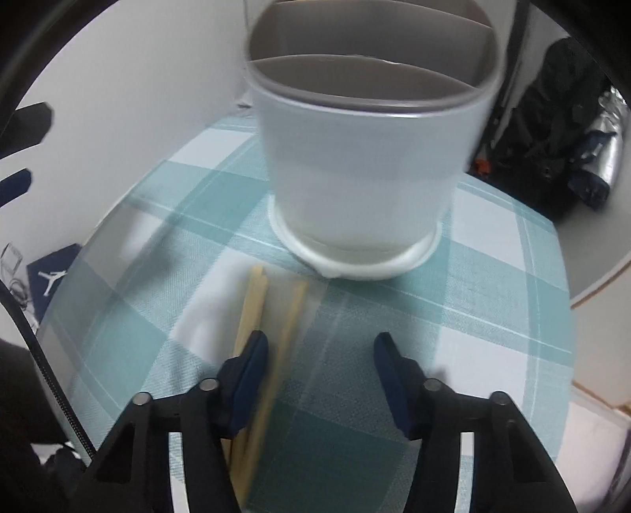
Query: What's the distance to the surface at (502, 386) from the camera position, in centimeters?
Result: 10.8
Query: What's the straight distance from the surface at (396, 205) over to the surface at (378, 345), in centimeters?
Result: 6.5
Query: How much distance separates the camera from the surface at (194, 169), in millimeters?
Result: 202
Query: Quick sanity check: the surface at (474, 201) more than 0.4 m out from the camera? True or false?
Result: False
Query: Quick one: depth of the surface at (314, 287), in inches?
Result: 5.6
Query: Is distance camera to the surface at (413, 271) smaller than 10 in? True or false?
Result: True
